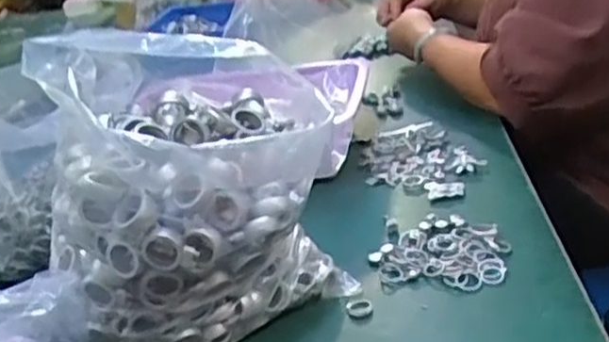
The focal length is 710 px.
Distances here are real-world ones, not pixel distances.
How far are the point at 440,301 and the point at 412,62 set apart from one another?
0.566 metres

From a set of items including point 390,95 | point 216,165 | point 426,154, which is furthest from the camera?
point 390,95

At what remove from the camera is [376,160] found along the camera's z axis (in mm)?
834

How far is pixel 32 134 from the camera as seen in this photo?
0.678 metres

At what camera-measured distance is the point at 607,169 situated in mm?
869

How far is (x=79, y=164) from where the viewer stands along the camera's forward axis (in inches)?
18.73

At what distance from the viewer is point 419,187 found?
0.753m

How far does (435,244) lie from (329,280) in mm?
106

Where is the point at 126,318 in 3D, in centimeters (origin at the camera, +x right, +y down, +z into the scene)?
(-12.0, 10.0, 48.9)

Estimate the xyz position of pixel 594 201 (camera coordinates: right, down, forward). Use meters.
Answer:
(0.374, 0.039, 0.903)

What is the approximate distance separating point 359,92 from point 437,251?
0.353 metres

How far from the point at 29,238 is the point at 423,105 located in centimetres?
53.1

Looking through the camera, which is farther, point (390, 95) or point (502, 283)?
point (390, 95)

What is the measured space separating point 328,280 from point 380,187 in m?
0.191

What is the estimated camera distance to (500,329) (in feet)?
1.762

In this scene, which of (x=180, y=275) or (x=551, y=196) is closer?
(x=180, y=275)

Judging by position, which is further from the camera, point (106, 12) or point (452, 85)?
point (106, 12)

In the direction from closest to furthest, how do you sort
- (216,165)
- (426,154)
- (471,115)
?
1. (216,165)
2. (426,154)
3. (471,115)

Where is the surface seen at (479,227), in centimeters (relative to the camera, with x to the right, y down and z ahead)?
(16.0, 5.2, 64.3)

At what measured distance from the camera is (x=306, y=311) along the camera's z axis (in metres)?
0.579

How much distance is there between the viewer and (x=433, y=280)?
59.6 centimetres

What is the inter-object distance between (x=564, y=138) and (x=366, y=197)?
0.881 ft

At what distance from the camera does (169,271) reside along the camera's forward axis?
0.460m
